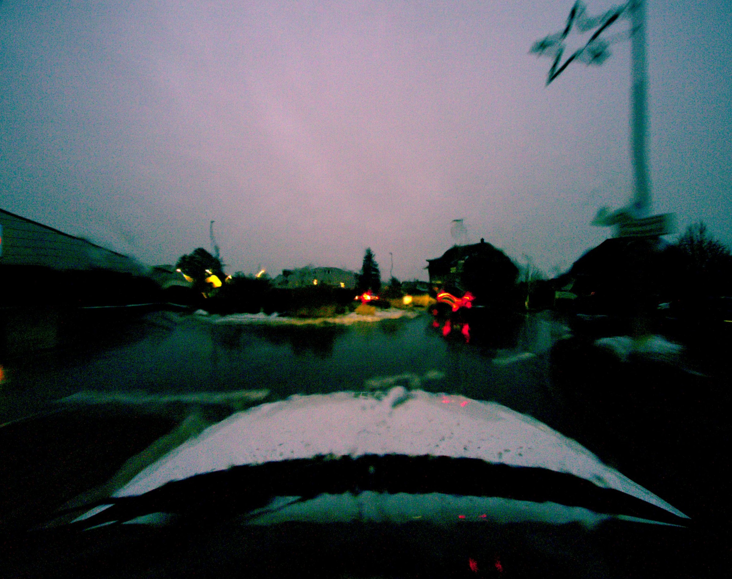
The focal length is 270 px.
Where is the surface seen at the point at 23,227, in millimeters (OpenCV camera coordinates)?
(-27666, -4736, 21791)

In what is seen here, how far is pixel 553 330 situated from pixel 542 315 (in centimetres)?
141

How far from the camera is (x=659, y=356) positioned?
4.44 metres

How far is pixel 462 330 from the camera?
1741 centimetres

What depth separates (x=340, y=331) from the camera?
45.0 ft

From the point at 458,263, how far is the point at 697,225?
24.3 metres

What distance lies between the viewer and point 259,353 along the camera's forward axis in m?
6.18

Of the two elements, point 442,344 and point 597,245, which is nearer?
point 597,245

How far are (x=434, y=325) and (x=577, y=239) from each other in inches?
1123

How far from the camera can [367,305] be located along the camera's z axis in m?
13.7

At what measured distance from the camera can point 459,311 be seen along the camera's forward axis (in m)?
17.3

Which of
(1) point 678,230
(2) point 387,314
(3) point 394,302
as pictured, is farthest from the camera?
(3) point 394,302

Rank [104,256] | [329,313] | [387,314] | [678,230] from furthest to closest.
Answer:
[104,256] → [387,314] → [329,313] → [678,230]

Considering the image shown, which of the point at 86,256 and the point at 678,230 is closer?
the point at 678,230

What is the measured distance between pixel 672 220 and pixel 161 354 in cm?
978

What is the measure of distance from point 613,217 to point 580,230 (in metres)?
0.49

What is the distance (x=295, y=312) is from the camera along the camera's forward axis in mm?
12441

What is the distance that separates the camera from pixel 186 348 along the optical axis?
6758 mm

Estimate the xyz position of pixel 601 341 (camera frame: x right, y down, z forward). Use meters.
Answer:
(4.03, 0.93, 4.79)

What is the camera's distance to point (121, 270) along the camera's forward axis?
88.9 ft

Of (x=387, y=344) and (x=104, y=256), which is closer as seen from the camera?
(x=387, y=344)

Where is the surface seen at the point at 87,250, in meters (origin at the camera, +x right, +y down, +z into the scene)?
(-25.87, -3.37, 24.97)

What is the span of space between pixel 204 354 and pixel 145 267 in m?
30.7
